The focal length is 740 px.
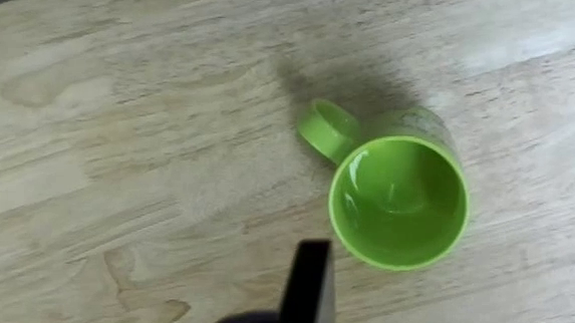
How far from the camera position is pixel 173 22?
20.57 inches

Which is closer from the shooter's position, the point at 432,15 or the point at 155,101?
the point at 432,15

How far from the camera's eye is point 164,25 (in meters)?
0.524

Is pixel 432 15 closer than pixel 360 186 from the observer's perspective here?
Yes

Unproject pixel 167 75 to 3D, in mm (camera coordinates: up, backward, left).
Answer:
(60, -534, 82)

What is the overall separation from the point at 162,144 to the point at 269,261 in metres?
0.116

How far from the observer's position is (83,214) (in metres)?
0.573

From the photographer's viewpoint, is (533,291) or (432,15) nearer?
(432,15)

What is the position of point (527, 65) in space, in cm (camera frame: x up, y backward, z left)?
(6.7, -49.3, -16.5)

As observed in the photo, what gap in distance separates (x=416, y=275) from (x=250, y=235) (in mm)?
129

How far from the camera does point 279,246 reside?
1.831 feet

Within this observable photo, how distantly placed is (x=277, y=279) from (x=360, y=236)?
0.373ft

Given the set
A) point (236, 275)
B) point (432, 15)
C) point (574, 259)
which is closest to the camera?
point (432, 15)

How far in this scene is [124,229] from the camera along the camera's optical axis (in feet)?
1.877

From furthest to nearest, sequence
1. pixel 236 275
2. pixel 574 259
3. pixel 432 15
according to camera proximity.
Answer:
pixel 236 275
pixel 574 259
pixel 432 15

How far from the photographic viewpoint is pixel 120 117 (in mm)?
547

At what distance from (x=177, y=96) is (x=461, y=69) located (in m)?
0.200

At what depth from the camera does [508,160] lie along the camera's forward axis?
51.3 cm

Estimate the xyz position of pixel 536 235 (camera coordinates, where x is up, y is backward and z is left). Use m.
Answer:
(-0.055, -0.526, -0.184)

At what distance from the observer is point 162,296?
1.916 feet

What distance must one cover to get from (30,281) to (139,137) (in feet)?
0.486

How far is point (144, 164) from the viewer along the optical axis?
555 mm

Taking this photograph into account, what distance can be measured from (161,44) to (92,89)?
0.060m
